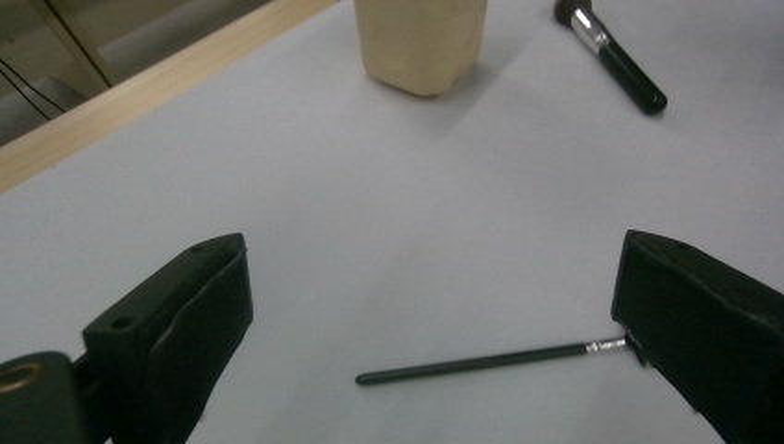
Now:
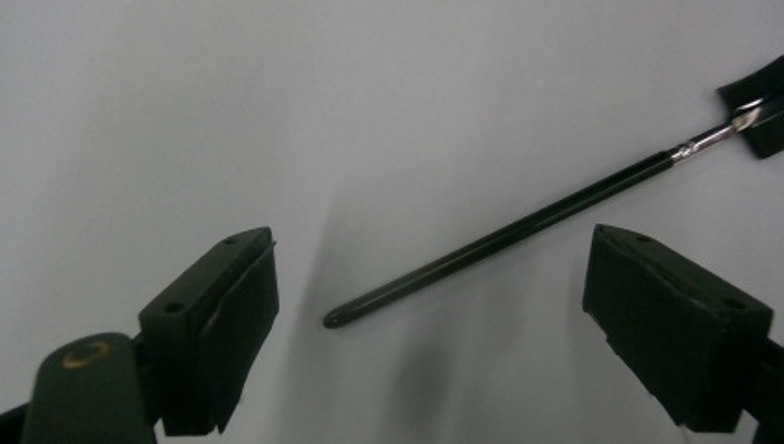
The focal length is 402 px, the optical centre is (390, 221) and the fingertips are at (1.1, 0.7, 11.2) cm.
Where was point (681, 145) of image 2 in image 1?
[593, 342]
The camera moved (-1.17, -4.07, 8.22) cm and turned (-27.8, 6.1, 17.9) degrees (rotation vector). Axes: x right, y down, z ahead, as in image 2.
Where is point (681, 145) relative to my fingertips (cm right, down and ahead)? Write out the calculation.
Same point in image 1: (593, 342)
Lens distortion: small
With the camera's turn undone = (593, 342) rotated by (27.8, -6.1, -17.9) degrees = (539, 85)
Shift in x = 539 - 681 = -142 px
Pixels from centre = 539 - 390 = 149 px
Depth = (focal length × move right - pixels from centre × move ahead) / shift = (402 × (-1.17) - 149 × 8.22) / (-142) = (-470.34 - 1224.78) / (-142) = -1695.12 / (-142) = 11.9 cm
Right of the camera = (x - centre x) × depth / focal length = (681 - 390) × 11.9 / 402 = 8.6 cm
Down from the camera = (y - centre y) × depth / focal length = (145 - 221) × 11.9 / 402 = -2.2 cm
Offset = (right, down, depth) - fingertips = (8.6, -2.2, 11.9) - (1.1, 0.7, 11.2) = (7.5, -2.9, 0.7) cm
Between the fingers? no
